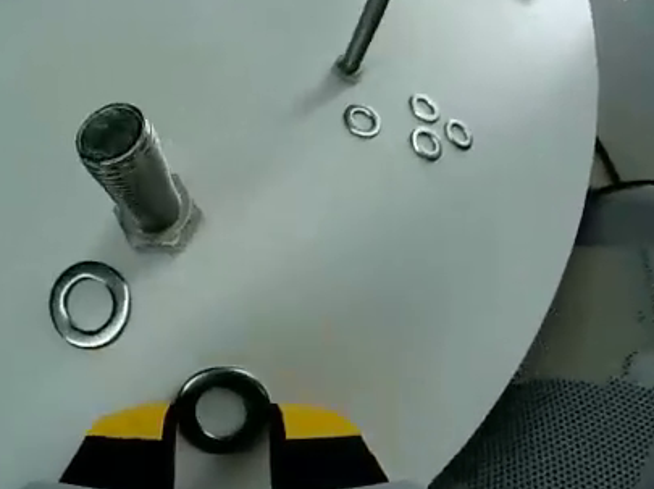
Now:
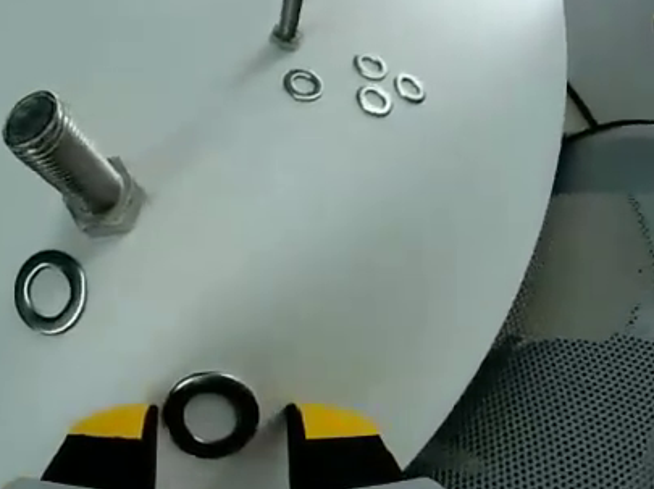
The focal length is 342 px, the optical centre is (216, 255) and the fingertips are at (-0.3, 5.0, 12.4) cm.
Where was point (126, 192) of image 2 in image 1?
[185, 213]
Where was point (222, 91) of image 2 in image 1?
[282, 118]
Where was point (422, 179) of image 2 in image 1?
[462, 225]
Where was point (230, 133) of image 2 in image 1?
[288, 162]
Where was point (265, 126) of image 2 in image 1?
[322, 159]
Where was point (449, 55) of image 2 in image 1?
[492, 99]
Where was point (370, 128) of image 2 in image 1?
[420, 169]
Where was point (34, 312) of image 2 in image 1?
[71, 324]
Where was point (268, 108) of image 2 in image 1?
[326, 141]
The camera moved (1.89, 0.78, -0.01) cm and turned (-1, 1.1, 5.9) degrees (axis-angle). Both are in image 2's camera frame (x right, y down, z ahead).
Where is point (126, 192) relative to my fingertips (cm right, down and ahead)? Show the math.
Same point in image 1: (185, 213)
Lens distortion: small
With the camera's turn undone = (185, 213) rotated by (1, -1.1, -5.9) degrees = (174, 211)
Disparity in x = 174 − 126 = 48 px
Pixels from centre = 174 − 216 = -42 px
Depth = (focal length × move right − pixels from centre × move ahead) ÷ disparity = (342 × 1.89 − (-42) × (-0.01)) ÷ 48 = (646.38 − 0.42) ÷ 48 = 645.96 ÷ 48 = 13.5 cm
Right of the camera ≈ -3.7 cm
Down from the camera ≈ -2.6 cm
From the fingertips = (right, down, depth) − fingertips = (-3.7, -2.6, 13.5) − (-0.3, 5.0, 12.4) = (-3.4, -7.6, 1.1) cm
Between the fingers? no
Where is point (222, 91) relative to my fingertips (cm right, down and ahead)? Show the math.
Same point in image 1: (282, 118)
Lens distortion: too large to triangulate
Depth ≈ 15.2 cm
Right of the camera ≈ 0.2 cm
Down from the camera ≈ -8.0 cm
From the fingertips = (right, down, depth) − fingertips = (0.2, -8.0, 15.2) − (-0.3, 5.0, 12.4) = (0.5, -13.0, 2.8) cm
Between the fingers? no
